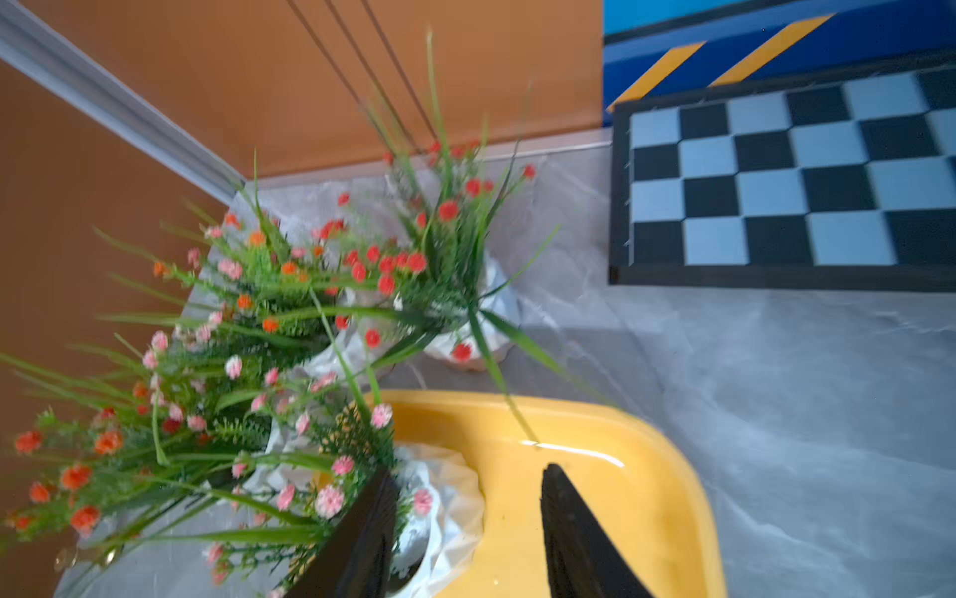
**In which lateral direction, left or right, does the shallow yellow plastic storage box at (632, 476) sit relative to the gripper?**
It's right for the shallow yellow plastic storage box at (632, 476).

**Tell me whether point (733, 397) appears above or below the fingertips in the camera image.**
In the camera image, point (733, 397) is above the fingertips.

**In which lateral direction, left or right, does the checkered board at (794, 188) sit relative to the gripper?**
It's right for the checkered board at (794, 188).

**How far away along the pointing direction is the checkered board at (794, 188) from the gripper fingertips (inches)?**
Roughly 7.1 inches ahead of the tips.

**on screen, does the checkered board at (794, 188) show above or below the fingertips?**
In the frame, the checkered board at (794, 188) is above the fingertips.

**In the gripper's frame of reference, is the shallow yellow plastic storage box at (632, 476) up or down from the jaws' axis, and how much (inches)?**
In the end effector's frame, the vertical correction needed to align with the shallow yellow plastic storage box at (632, 476) is 4.7 inches down.

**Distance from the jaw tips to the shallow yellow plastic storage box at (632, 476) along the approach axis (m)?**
0.091 metres forward.

